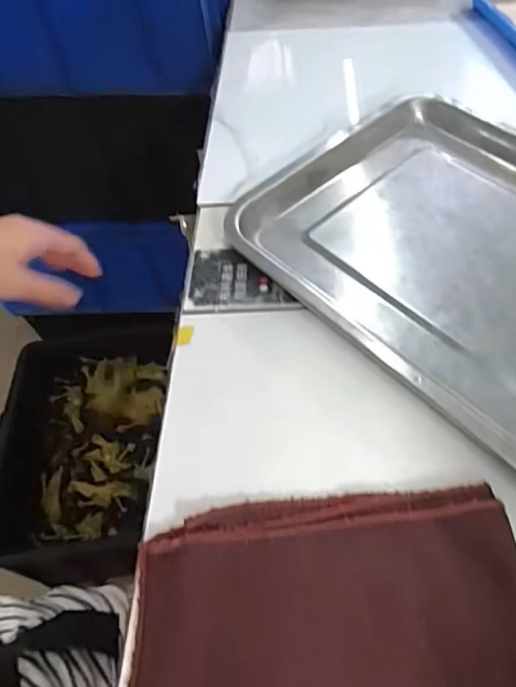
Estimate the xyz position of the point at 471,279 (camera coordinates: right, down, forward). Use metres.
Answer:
(0.157, -0.048, 0.372)

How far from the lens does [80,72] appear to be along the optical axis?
69.6cm

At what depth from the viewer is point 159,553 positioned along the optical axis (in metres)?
0.295

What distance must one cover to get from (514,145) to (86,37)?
52.6cm

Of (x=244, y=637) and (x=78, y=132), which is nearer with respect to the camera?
(x=244, y=637)

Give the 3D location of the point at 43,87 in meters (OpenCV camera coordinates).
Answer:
(-0.270, -0.332, 0.702)

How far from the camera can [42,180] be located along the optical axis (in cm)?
80.5

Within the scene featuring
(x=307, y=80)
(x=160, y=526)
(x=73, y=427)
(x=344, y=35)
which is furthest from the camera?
(x=73, y=427)

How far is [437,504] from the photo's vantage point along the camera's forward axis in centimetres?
28.6

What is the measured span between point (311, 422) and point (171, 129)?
0.516 m

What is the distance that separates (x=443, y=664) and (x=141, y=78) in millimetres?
694

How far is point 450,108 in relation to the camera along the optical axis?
0.459 meters

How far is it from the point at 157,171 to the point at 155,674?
0.646 m

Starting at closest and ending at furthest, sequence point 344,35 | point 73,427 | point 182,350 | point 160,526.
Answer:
point 160,526
point 182,350
point 344,35
point 73,427

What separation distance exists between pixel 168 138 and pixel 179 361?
0.454m

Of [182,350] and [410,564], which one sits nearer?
[410,564]

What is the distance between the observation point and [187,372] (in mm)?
371

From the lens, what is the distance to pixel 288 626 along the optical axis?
27.2 centimetres

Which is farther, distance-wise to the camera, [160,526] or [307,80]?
[307,80]

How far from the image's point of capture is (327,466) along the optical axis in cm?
31.8

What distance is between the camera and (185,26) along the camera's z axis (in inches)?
23.71

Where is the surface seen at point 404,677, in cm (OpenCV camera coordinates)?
(6.9, 15.2, 25.2)
